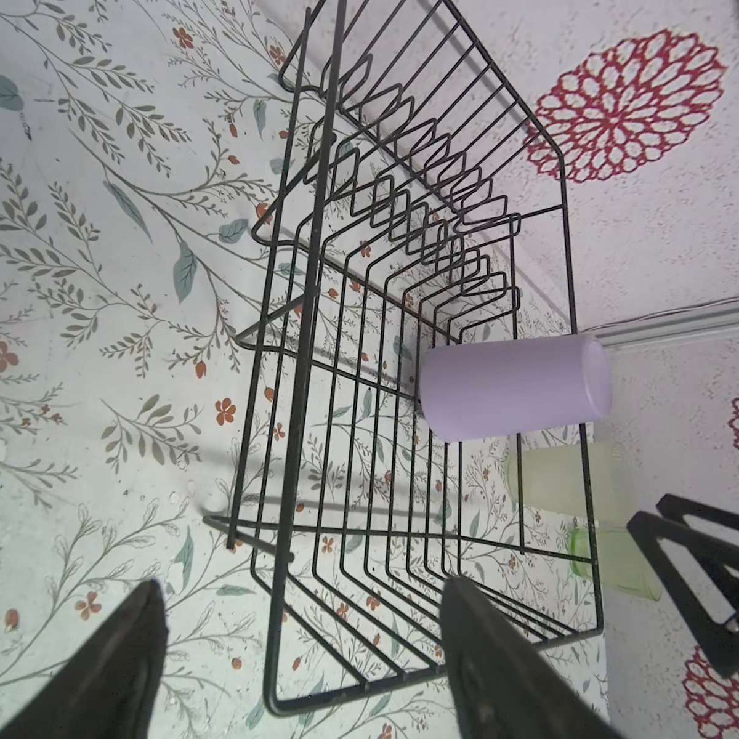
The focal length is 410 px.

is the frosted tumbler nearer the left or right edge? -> right
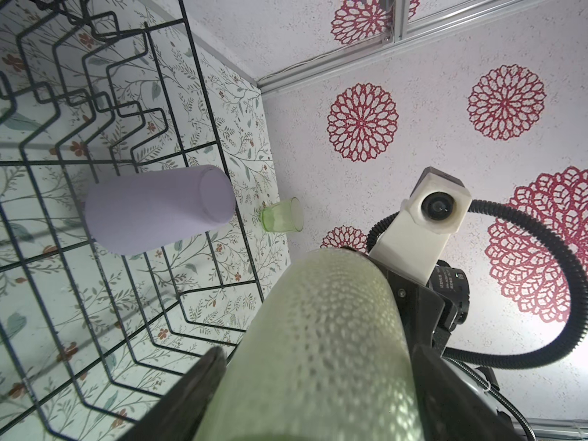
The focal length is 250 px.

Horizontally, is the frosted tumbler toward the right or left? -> left
